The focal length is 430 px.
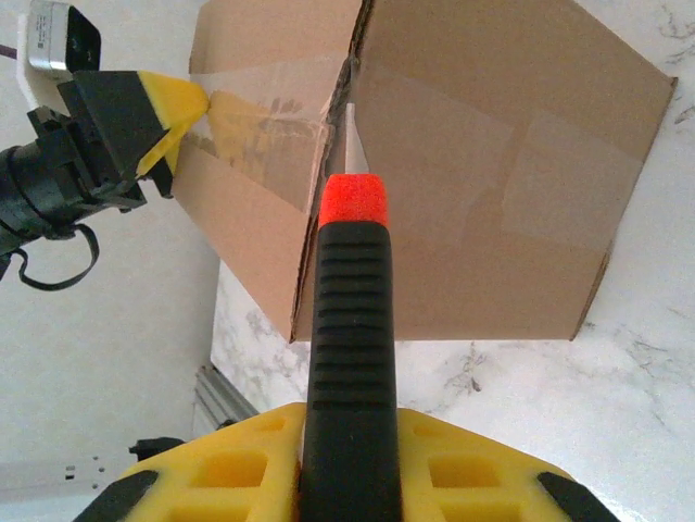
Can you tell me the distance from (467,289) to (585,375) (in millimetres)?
105

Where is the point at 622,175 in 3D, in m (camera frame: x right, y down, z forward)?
(0.126, -0.041, 0.193)

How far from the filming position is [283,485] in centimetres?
6.0

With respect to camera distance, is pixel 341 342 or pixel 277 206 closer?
pixel 341 342

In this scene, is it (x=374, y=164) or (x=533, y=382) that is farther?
(x=533, y=382)

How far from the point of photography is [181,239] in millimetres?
794

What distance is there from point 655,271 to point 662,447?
7.8 cm

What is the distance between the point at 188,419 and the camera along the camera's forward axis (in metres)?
0.835

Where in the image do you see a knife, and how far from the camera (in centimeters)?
[350,326], 7.0 centimeters

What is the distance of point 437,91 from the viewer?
0.126 metres

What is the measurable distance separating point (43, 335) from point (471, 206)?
77.4cm

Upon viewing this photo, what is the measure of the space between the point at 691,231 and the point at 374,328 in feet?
0.614

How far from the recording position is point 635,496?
0.637ft

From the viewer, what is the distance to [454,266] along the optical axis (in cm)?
15.5

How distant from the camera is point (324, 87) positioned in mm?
122

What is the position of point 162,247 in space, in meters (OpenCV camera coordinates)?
(-0.337, -0.031, 0.776)

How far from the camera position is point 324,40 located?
12.3cm

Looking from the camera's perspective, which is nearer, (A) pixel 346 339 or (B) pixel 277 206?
(A) pixel 346 339
